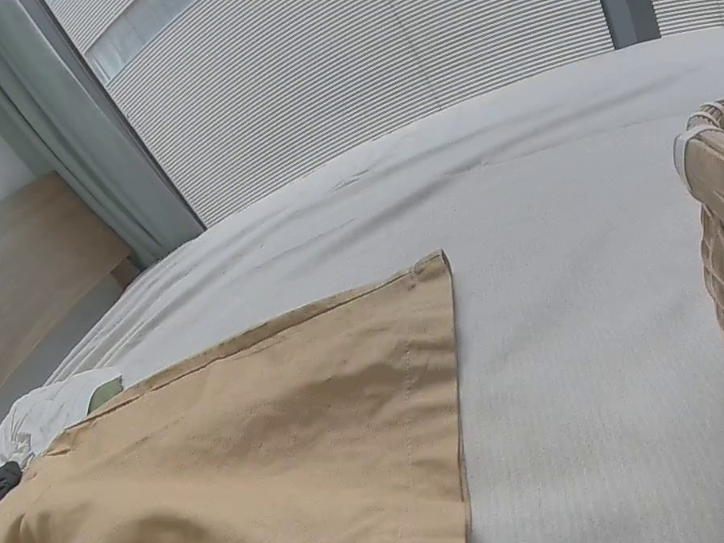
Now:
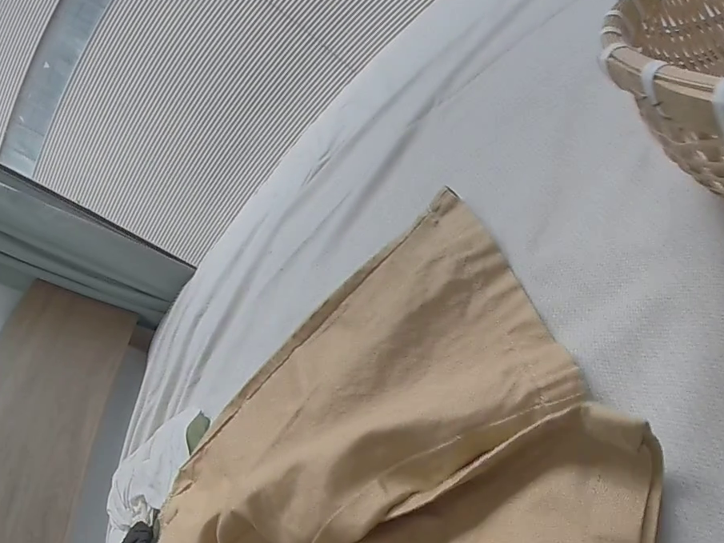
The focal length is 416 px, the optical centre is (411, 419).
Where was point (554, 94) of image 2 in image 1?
[606, 197]
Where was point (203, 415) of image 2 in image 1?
[119, 382]
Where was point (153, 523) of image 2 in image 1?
[22, 470]
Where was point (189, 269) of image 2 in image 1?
[198, 228]
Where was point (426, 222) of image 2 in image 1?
[402, 282]
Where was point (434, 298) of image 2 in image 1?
[348, 378]
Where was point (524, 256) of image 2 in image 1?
[481, 371]
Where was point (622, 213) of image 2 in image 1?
[626, 368]
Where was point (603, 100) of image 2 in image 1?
[658, 220]
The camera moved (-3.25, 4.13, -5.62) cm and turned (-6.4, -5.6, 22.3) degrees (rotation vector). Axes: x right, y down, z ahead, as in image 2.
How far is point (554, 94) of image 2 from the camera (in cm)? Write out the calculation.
Same point in image 1: (606, 197)
Lens distortion: too large to triangulate
Depth ≈ 26.5 cm
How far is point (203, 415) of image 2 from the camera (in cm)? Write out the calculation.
Same point in image 1: (119, 382)
Lens distortion: too large to triangulate
Depth ≈ 55.4 cm
